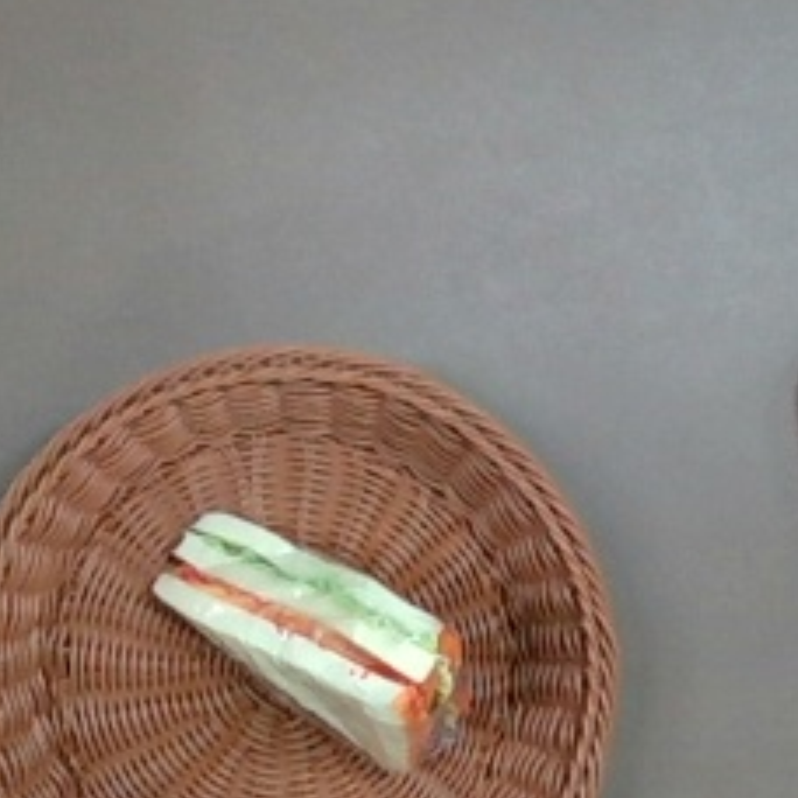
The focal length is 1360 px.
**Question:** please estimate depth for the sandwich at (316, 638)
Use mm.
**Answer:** ~552 millimeters

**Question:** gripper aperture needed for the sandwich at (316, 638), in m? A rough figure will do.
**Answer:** ~0.06 meters

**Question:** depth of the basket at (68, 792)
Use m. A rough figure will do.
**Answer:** ~0.62 meters

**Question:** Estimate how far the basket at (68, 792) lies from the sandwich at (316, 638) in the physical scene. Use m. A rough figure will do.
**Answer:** ~0.15 meters

